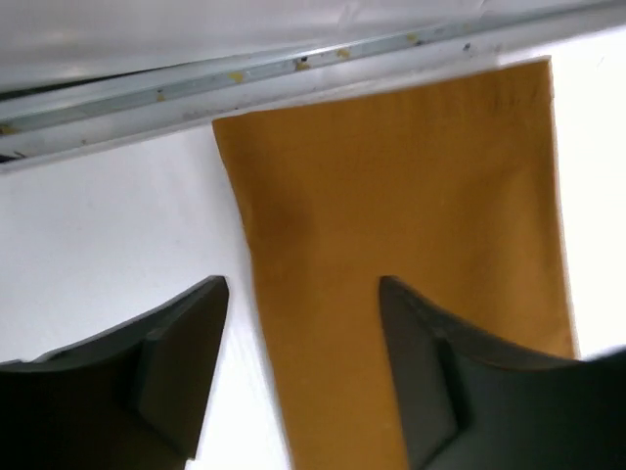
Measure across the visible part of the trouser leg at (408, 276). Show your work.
Real size ≈ 19.0 cm
Endpoints: (257, 304), (563, 248)
Size in the image = √((563 - 257)² + (304 - 248)²) = 311 px
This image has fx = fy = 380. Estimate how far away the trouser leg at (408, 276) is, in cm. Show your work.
Depth = focal length · real size / size in the image = 380 · 19.0 / 311 = 23.2 cm
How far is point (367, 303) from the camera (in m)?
0.216
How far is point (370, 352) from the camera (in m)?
0.220
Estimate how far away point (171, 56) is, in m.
0.217
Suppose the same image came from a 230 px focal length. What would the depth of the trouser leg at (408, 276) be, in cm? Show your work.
Depth = focal length · real size / size in the image = 230 · 19.0 / 311 = 14.1 cm
